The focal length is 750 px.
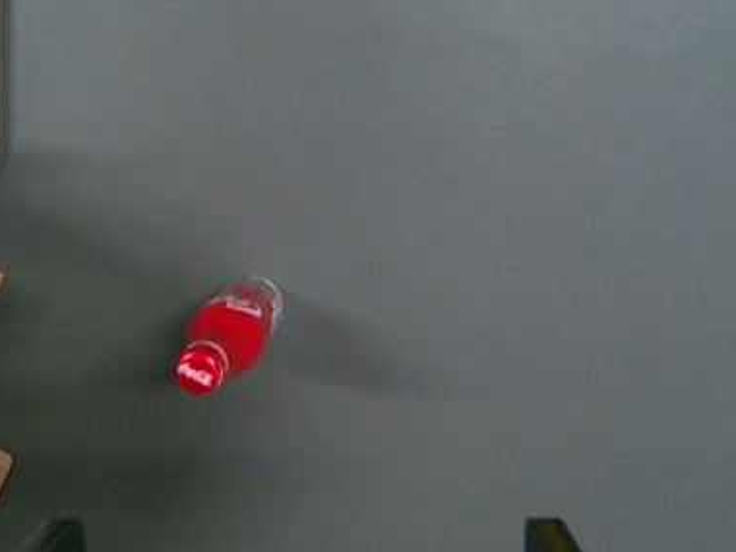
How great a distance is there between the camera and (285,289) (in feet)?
2.032

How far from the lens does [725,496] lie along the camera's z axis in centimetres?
65.5

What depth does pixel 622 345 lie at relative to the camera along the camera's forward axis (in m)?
0.631

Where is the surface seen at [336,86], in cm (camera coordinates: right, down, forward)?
(-2.6, -15.1, 59.3)

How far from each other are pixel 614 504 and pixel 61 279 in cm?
51.2

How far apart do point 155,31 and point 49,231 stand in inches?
7.28

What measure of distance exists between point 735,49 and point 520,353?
0.295 m

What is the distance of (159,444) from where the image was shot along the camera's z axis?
639mm

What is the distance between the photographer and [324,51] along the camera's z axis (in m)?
0.588

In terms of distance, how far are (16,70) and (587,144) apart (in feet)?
1.515

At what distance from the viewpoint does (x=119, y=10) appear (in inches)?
22.87

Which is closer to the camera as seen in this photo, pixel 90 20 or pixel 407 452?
pixel 90 20

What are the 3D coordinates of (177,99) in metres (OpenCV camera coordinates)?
(-0.153, -0.141, 0.593)

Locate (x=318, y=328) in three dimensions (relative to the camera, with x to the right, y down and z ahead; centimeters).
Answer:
(-4.2, 4.4, 62.5)

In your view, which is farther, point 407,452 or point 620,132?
point 407,452

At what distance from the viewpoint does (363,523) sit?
2.144ft

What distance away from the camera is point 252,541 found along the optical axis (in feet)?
2.148

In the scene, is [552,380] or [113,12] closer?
[113,12]

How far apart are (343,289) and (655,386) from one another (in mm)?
277

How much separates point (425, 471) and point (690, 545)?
0.803 feet

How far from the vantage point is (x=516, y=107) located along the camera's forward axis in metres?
0.598
